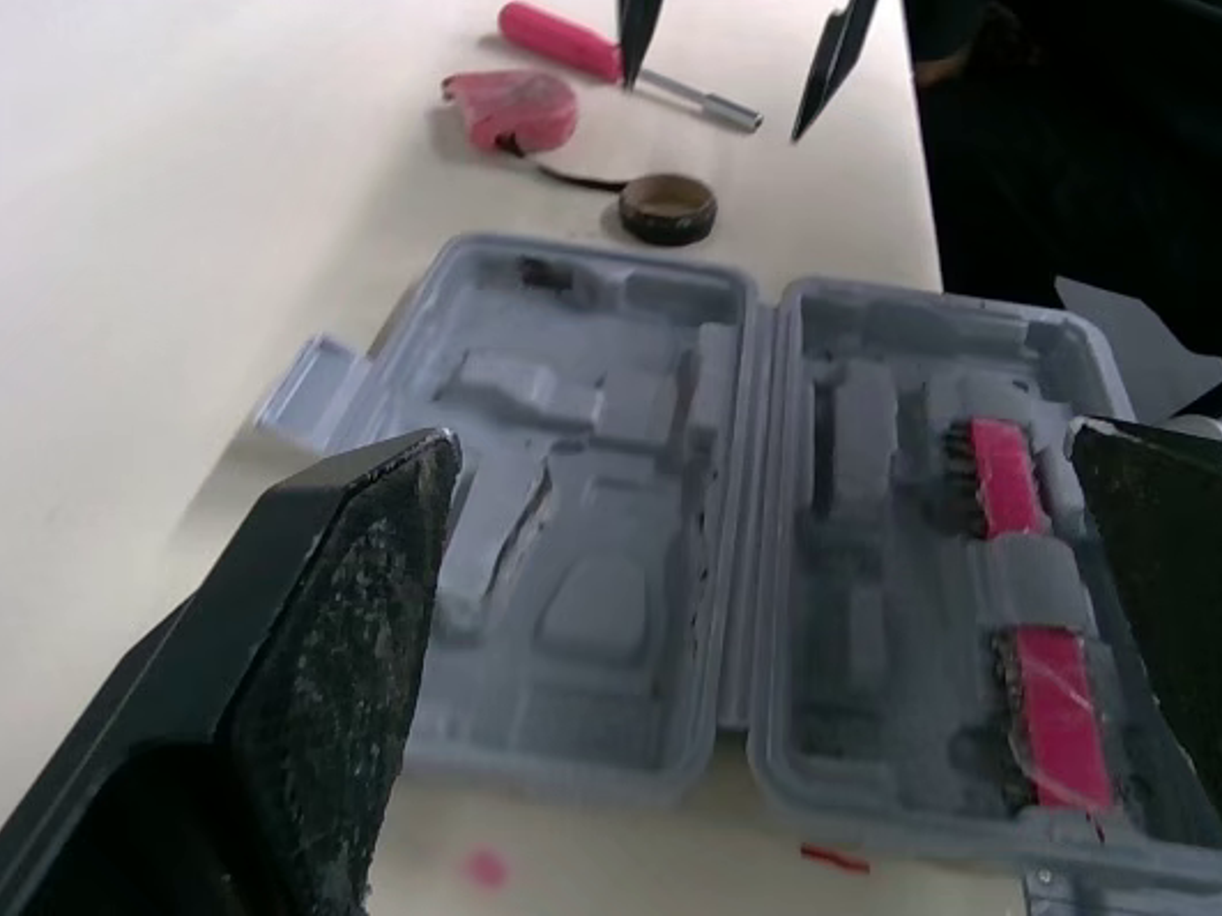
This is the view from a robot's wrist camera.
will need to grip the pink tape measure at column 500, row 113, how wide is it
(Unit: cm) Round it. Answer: Something like 6 centimeters.
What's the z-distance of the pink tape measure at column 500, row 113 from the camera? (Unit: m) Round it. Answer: Somewhere near 0.42 meters.
